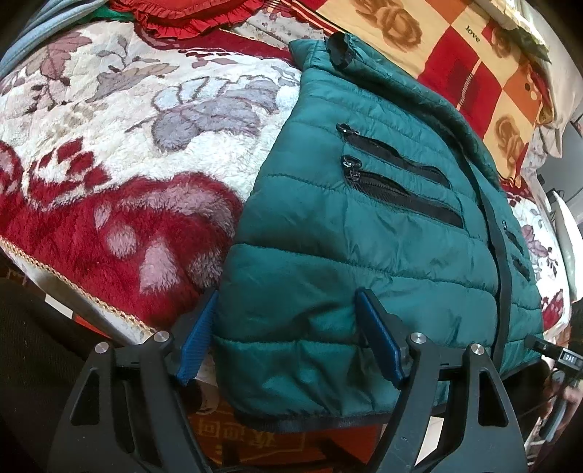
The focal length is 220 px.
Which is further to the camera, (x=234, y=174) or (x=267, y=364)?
(x=234, y=174)

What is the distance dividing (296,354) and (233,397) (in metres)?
0.035

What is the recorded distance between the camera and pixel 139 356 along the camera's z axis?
0.062 meters

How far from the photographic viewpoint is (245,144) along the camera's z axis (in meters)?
0.140

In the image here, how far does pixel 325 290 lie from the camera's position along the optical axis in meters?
0.099

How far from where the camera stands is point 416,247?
0.382 feet

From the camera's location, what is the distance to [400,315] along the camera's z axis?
0.326ft

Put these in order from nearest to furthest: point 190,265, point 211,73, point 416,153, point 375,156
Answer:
point 190,265 → point 375,156 → point 416,153 → point 211,73

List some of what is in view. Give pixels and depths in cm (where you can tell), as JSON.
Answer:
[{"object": "green puffer vest", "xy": [383, 233], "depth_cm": 11.6}, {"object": "checked rose-print quilt", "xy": [456, 55]}]

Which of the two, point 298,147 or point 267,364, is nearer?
point 267,364

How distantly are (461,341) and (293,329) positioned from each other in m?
0.113

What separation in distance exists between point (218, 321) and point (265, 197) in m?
0.064

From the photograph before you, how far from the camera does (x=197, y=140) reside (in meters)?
0.136

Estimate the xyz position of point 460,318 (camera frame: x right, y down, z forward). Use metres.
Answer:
(0.110, 0.051, 0.105)

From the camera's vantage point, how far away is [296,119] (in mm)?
140

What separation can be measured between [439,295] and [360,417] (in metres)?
0.081

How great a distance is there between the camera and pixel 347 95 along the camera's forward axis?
0.590 feet

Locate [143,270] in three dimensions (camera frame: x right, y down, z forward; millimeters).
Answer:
(-81, 18, 105)
